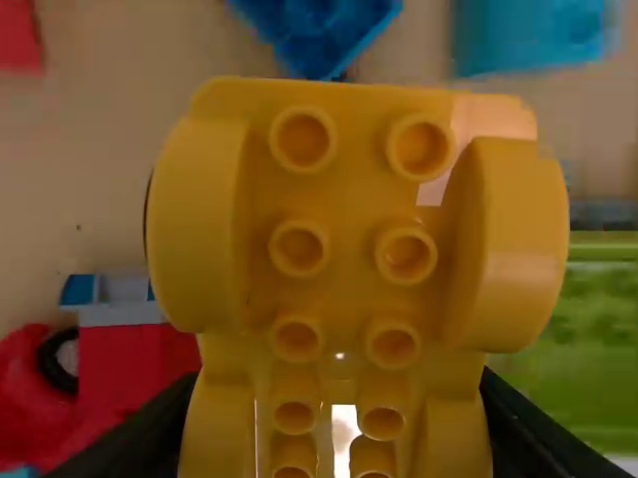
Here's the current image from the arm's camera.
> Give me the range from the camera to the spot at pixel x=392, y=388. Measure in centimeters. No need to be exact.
7
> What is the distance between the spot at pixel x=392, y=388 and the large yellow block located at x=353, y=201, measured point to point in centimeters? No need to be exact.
4
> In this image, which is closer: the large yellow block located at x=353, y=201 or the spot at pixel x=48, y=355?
large yellow block located at x=353, y=201
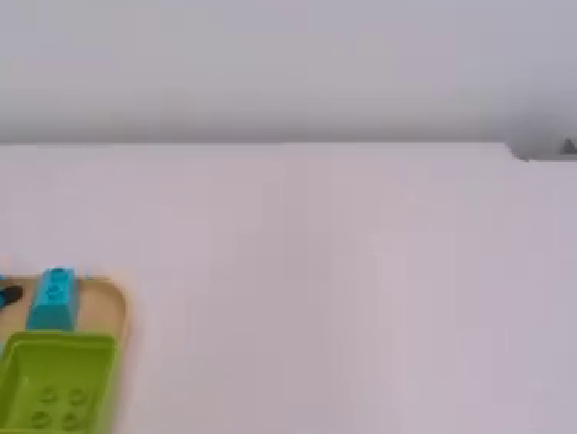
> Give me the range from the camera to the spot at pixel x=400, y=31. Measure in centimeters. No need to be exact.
54
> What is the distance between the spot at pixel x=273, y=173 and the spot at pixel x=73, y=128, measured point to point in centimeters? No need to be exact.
21
